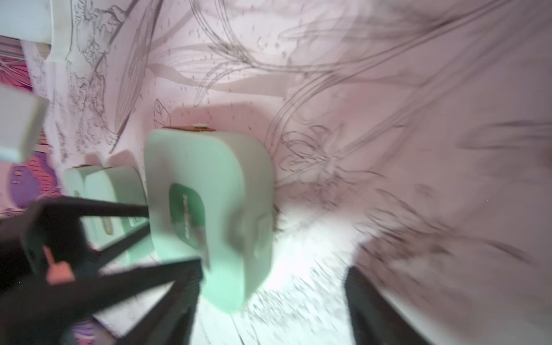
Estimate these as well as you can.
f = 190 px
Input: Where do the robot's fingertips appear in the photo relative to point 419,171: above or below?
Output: below
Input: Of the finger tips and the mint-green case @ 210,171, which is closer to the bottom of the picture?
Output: the finger tips
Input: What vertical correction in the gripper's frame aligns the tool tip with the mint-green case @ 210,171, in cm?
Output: up by 3.8 centimetres
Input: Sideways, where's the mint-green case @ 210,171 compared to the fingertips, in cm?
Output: left by 3.6 centimetres
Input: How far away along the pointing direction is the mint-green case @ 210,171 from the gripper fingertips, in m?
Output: approximately 0.033 metres
